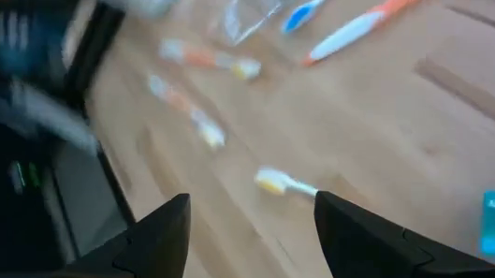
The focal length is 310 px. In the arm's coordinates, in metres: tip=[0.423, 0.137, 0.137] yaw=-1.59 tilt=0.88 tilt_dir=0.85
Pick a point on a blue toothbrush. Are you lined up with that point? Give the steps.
Blue toothbrush: pixel (304, 10)
Going straight down, the gripper lands at: (383, 206)
Error right in the image ≈ -0.044 m
Error up in the image ≈ 0.163 m
Image right, in the arm's axes = (cos(yaw), sin(yaw)) = (cos(-1.59), sin(-1.59)) = (-0.019, -1.000)
Image up, in the arm's axes = (-sin(yaw), cos(yaw)) = (1.000, -0.019)
Move = error right * image right + error up * image up = -0.044 * (-0.019, -1.000) + 0.163 * (1.000, -0.019) = (0.164, 0.041) m
Target = tip + move = (0.423, 0.137) + (0.164, 0.041) = (0.587, 0.178) m
Distance to move = sqrt(0.164^2 + 0.041^2) = 0.169 m
Lined up (within 0.02 m)? 0.169 >= 0.02, so no
